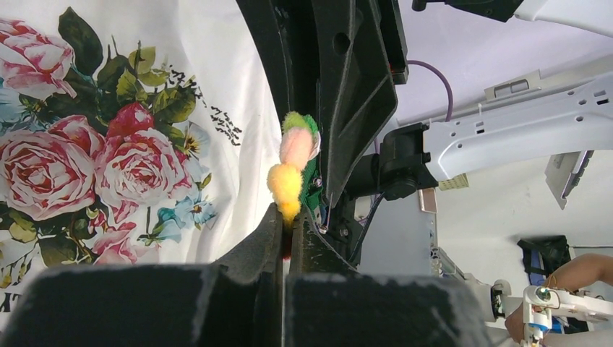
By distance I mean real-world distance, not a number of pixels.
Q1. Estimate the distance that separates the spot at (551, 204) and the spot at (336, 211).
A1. 167.0 centimeters

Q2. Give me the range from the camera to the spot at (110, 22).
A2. 25.0 centimeters

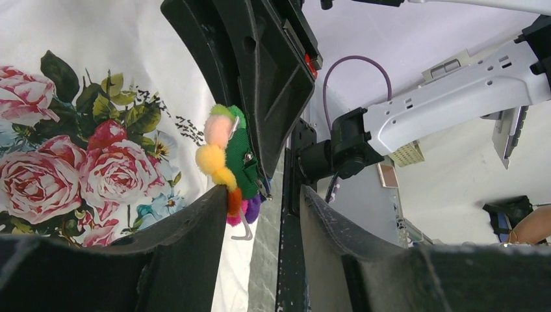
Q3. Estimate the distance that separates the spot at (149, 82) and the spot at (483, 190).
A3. 217.2 centimeters

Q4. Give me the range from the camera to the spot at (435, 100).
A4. 33.9 centimeters

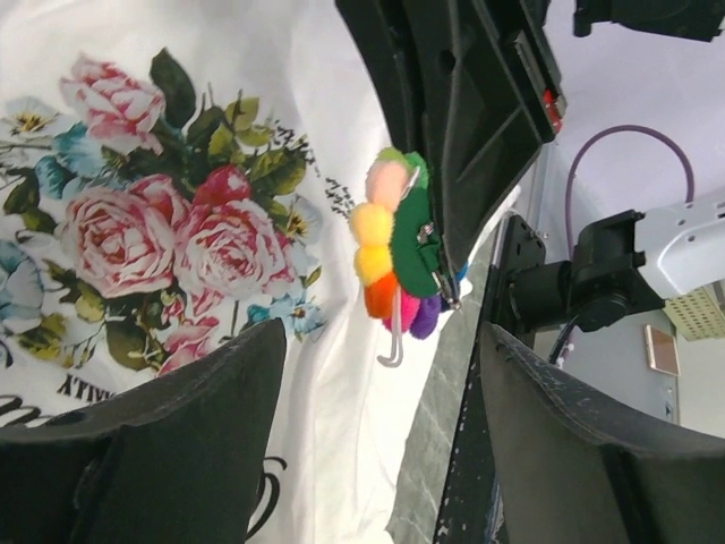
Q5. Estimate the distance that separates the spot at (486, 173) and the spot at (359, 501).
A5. 23.2 centimeters

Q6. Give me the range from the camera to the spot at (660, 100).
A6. 57.1 centimeters

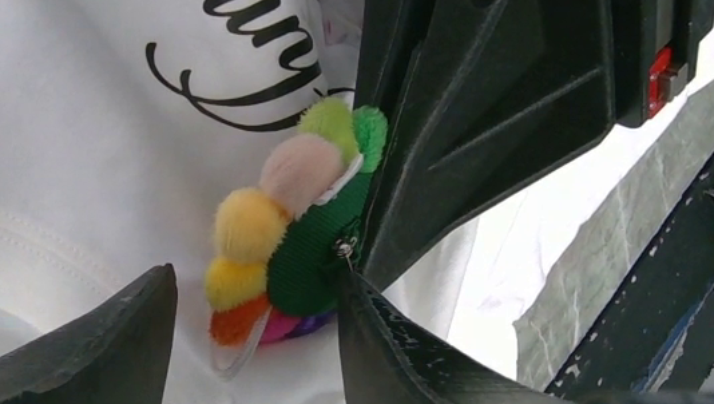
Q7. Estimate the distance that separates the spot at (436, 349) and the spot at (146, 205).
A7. 10.6 centimeters

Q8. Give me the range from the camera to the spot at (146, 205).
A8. 16.5 centimeters

